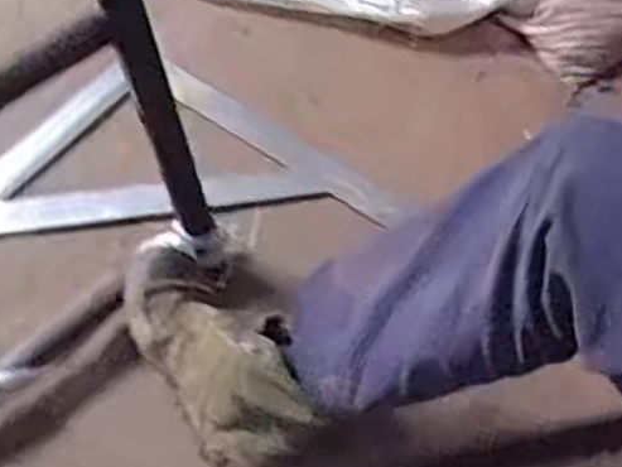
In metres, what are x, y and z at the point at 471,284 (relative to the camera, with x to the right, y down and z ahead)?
(0.116, 0.036, 0.657)

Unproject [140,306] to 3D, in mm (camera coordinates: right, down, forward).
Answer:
(-161, 67, 882)

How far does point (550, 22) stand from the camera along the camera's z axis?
110.7 cm

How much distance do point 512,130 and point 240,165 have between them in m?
0.370

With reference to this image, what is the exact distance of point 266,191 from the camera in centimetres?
106.0

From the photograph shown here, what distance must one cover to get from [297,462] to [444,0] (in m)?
0.606

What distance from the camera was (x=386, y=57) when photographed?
1.179 metres

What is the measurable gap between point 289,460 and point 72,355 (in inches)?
9.28

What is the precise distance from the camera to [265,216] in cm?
102.3

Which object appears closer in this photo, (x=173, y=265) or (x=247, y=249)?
(x=173, y=265)

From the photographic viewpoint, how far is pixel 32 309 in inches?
39.08

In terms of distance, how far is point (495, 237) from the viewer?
63.1 cm

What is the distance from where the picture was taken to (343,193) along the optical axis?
1.059 metres

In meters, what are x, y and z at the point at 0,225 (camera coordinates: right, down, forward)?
(-0.346, -0.011, 1.035)

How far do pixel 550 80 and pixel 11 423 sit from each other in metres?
0.735

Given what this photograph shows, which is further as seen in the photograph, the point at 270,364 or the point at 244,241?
the point at 244,241

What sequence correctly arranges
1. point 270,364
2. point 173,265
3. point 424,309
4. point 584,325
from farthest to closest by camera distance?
point 173,265 → point 270,364 → point 424,309 → point 584,325

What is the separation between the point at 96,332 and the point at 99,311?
0.021 metres

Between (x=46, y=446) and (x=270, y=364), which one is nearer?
(x=270, y=364)

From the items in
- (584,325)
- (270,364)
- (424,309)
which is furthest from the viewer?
(270,364)

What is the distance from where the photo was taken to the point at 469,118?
3.882 feet

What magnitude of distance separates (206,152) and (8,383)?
1.082 feet

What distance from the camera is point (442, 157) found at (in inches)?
47.76
